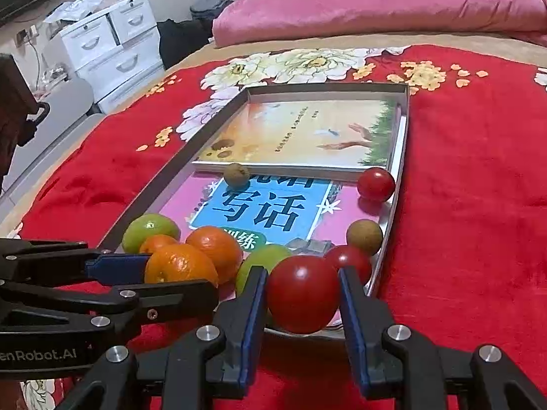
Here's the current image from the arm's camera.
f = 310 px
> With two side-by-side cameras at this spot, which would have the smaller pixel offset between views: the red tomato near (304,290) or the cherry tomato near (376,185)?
the cherry tomato
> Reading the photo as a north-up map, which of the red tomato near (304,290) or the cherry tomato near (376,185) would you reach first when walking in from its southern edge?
the red tomato
